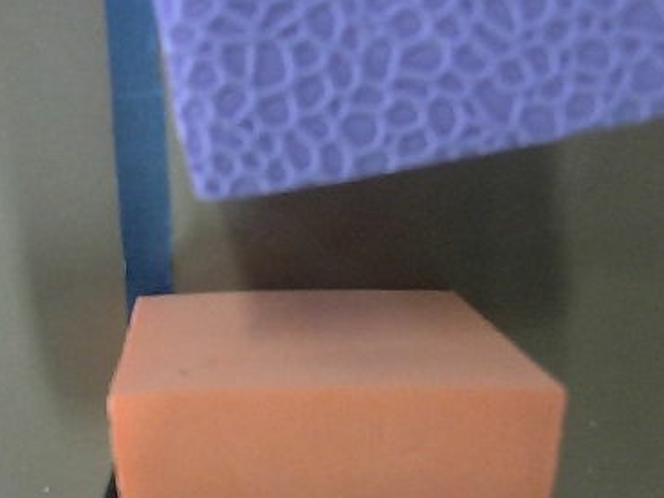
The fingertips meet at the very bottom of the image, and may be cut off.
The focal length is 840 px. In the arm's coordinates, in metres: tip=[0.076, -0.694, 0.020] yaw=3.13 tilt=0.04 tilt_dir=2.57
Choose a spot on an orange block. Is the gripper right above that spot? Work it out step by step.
Orange block: pixel (334, 455)
Where the gripper would land: (312, 487)
Error right in the image ≈ 0.000 m
Error up in the image ≈ 0.025 m
Image right, in the arm's axes = (cos(yaw), sin(yaw)) = (cos(3.13), sin(3.13)) = (-1.000, 0.012)
Image up, in the arm's axes = (-sin(yaw), cos(yaw)) = (-0.012, -1.000)
Move = error right × image right + error up × image up = 0.000 × (-1.000, 0.012) + 0.025 × (-0.012, -1.000) = (0.000, -0.025) m
Goal = tip + move = (0.076, -0.694) + (0.000, -0.025) = (0.076, -0.719) m
Distance to move = √(0.000² + (-0.025)²) = 0.025 m
Lined up (within 0.02 m)? 0.025 ≥ 0.02, so no
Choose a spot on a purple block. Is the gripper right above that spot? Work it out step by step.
Purple block: pixel (374, 13)
Where the gripper would land: (312, 487)
Error right in the image ≈ 0.003 m
Error up in the image ≈ 0.082 m
Image right, in the arm's axes = (cos(yaw), sin(yaw)) = (cos(3.13), sin(3.13)) = (-1.000, 0.012)
Image up, in the arm's axes = (-sin(yaw), cos(yaw)) = (-0.012, -1.000)
Move = error right × image right + error up × image up = 0.003 × (-1.000, 0.012) + 0.082 × (-0.012, -1.000) = (-0.004, -0.082) m
Goal = tip + move = (0.076, -0.694) + (-0.004, -0.082) = (0.072, -0.776) m
Distance to move = √((-0.004)² + (-0.082)²) = 0.082 m
Lined up (within 0.02 m)? 0.082 ≥ 0.02, so no
